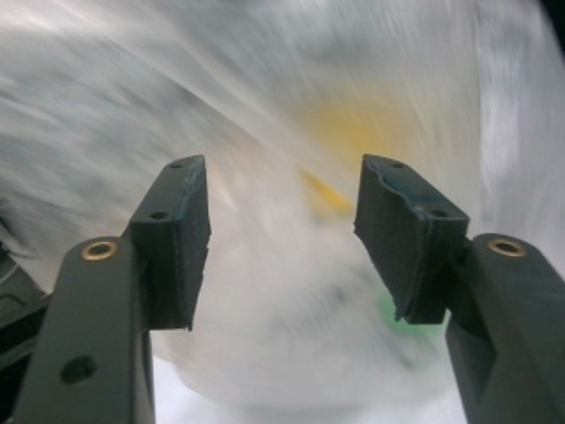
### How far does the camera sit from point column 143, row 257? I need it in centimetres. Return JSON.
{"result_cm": 7.8}

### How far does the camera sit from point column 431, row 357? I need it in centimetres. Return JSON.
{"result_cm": 25.3}

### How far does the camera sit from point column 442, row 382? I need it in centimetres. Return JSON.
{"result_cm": 24.3}

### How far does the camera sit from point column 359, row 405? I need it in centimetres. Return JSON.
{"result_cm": 24.1}

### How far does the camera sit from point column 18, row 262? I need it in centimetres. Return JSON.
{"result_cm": 138.4}

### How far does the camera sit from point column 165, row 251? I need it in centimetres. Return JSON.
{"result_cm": 7.8}

